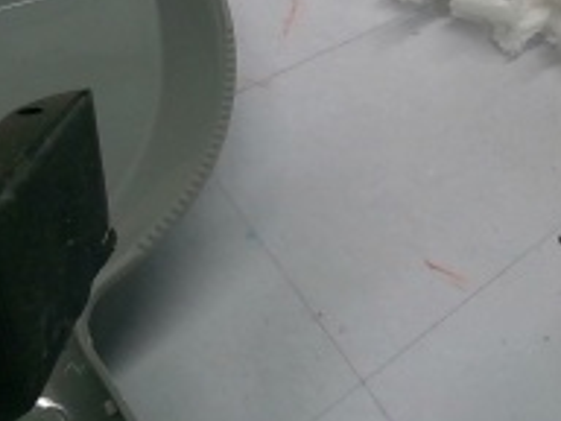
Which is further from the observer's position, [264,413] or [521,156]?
[521,156]

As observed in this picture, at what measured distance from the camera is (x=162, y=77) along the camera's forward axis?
0.643ft

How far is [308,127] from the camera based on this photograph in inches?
7.79

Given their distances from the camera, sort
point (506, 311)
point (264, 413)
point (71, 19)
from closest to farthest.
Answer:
point (264, 413) → point (506, 311) → point (71, 19)

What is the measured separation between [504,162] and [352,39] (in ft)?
0.218

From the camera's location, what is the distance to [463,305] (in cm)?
17.9

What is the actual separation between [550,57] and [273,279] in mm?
141

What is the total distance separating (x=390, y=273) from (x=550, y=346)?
0.165 ft

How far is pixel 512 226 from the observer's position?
0.194m

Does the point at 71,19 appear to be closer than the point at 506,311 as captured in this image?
No

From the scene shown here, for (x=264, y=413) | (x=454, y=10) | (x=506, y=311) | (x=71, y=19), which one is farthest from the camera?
(x=454, y=10)

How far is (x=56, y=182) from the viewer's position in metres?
0.088

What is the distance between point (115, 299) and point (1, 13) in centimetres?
10.1

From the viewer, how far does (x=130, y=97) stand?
0.191 m

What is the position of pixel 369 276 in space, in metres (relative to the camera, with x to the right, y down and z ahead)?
(0.025, 0.018, 0.178)

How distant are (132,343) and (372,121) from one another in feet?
0.330

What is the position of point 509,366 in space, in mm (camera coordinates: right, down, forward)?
(63, 43, 173)

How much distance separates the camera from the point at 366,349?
169 mm

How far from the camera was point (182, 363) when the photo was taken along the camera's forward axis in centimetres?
15.9

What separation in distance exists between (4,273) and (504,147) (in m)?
0.173

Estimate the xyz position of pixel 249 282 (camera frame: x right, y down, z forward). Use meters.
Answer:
(-0.008, 0.019, 0.171)

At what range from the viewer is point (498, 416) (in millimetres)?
167

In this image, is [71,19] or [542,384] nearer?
[542,384]
